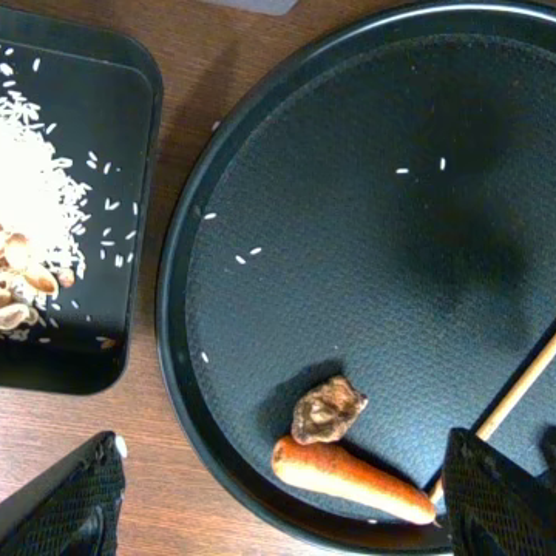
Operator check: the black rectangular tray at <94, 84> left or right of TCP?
left
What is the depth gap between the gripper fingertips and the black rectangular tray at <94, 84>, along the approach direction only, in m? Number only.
0.219
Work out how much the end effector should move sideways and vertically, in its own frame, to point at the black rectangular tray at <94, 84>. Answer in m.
0.104 to the left and 0.048 up
